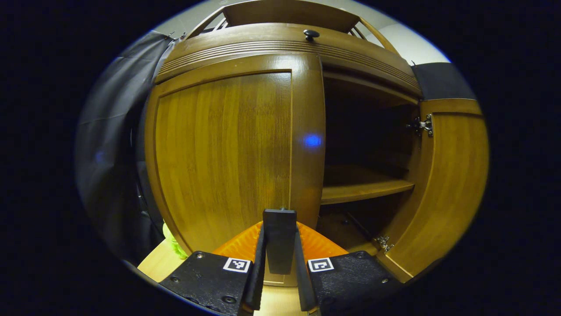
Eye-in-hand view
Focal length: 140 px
| distance from camera to the surface at [229, 169] (inches) | 6.4 |
| the surface at [288, 235] vs the surface at [310, 161] nearer | surface at [288, 235] |
| estimated depth of the surface at [223, 70] (inches) | 5.2 |
| the surface at [268, 94] z-depth (inches) | 5.5 |
| the surface at [314, 119] observed depth (inches) | 5.1 |
| range the surface at [288, 235] to the surface at [358, 217] (inches) | 18.0 |
| the surface at [358, 217] camera distance (inches) | 16.5 |
